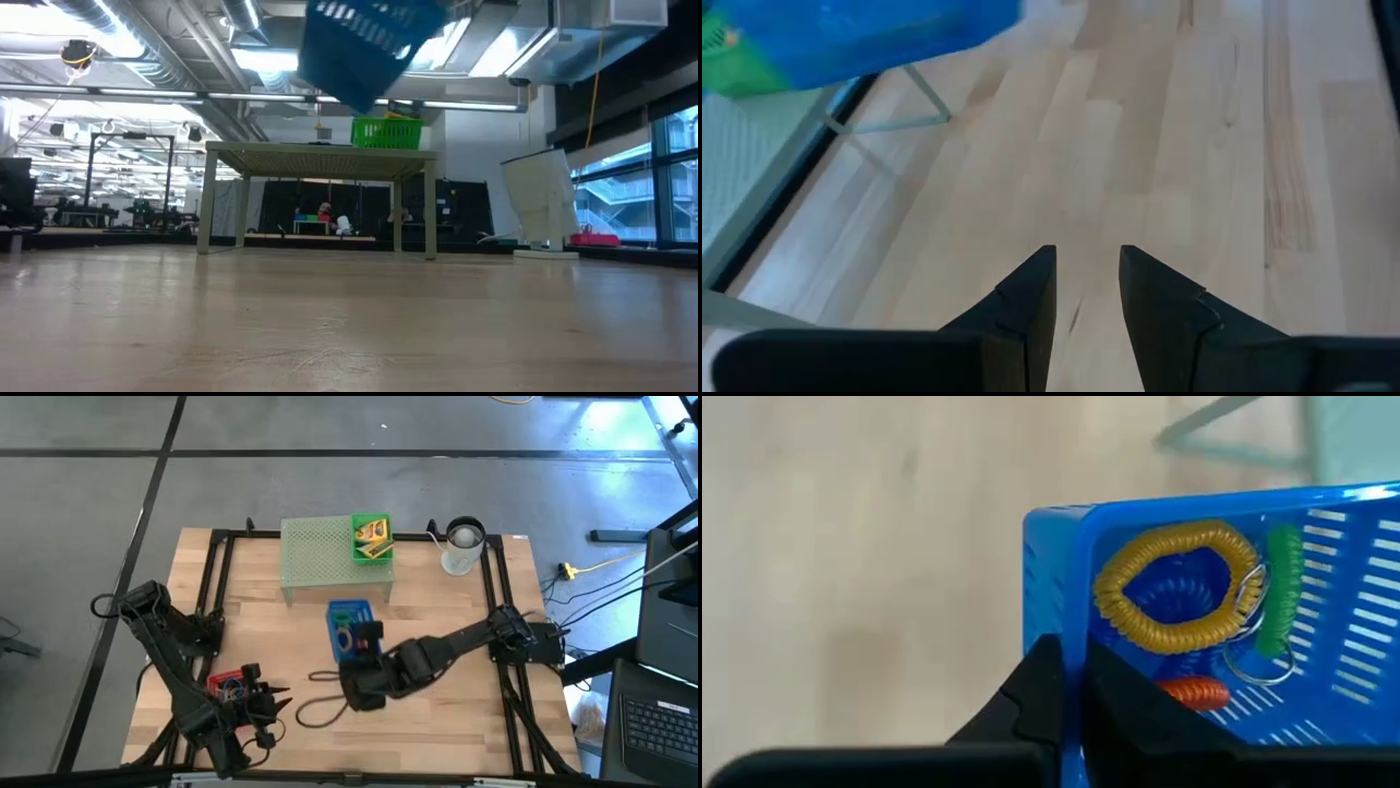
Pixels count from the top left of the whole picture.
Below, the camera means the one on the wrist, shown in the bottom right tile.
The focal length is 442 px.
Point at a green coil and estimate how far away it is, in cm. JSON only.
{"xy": [1284, 589], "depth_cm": 17.4}
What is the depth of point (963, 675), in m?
0.323
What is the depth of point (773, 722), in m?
0.271
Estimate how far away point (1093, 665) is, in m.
0.086
